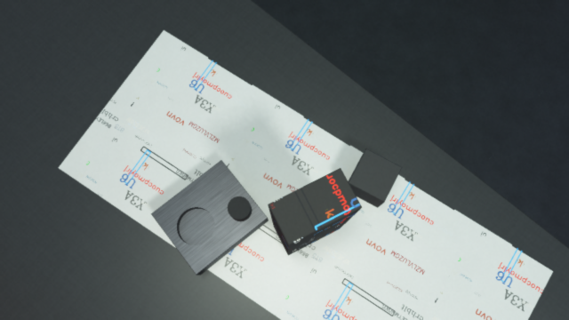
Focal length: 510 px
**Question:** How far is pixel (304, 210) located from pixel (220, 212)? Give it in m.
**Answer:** 0.202

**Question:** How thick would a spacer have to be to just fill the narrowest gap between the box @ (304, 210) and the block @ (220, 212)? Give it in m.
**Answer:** 0.010

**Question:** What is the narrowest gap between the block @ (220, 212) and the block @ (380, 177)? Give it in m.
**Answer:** 0.106

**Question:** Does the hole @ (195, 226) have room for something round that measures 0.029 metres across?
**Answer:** yep

